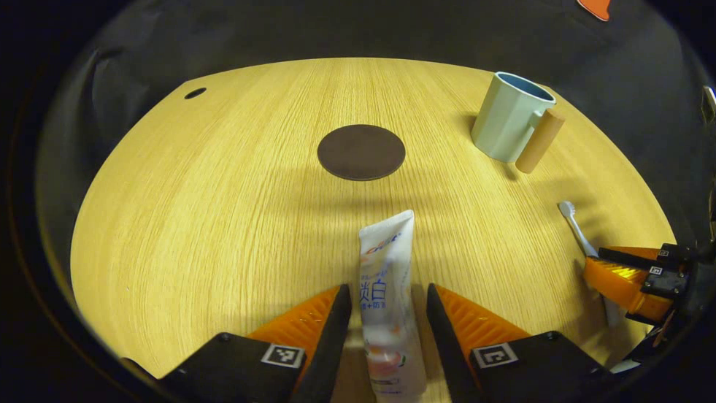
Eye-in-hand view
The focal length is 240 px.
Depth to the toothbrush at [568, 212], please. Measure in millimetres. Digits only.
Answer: 167
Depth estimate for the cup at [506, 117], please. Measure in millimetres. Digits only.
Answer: 177
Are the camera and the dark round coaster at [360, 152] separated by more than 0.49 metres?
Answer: no
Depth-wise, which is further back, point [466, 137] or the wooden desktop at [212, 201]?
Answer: point [466, 137]
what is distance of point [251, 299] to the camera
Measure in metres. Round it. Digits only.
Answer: 0.13
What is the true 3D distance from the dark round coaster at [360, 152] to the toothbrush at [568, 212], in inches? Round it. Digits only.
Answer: 9
